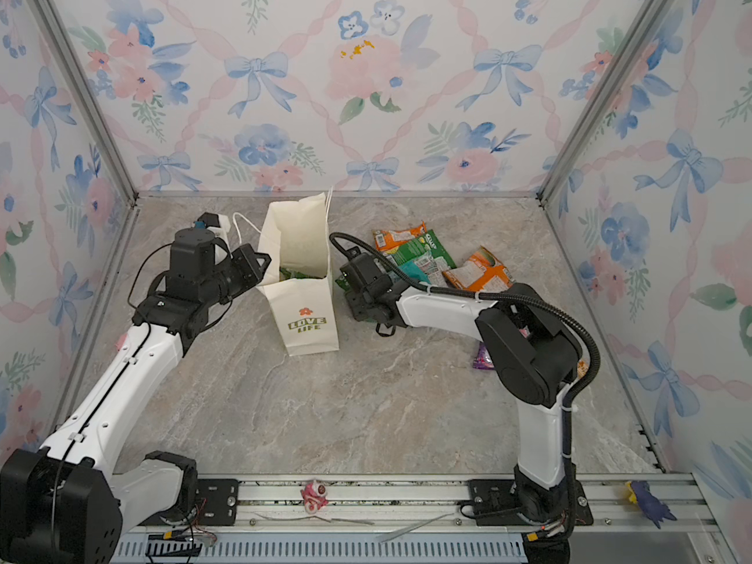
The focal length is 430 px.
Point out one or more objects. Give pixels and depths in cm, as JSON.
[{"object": "aluminium base rail", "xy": [282, 520], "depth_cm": 74.1}, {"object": "purple toy figure", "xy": [656, 510], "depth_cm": 73.1}, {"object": "pink toy figure", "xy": [313, 494], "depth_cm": 72.0}]
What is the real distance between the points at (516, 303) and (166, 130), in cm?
90.9
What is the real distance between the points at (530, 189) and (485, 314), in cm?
86.5
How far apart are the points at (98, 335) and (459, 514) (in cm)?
81.6
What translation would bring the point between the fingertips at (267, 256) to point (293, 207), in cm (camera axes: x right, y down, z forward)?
4.5, -9.6, 6.3
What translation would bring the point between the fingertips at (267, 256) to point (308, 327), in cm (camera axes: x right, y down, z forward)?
7.5, 14.1, 4.5
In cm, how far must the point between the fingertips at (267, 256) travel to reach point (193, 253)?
23.3
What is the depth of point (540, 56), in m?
0.958
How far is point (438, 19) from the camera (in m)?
0.906
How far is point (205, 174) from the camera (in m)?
1.227
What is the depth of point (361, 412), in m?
0.859
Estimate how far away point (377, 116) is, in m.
1.078
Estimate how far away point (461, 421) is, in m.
0.847
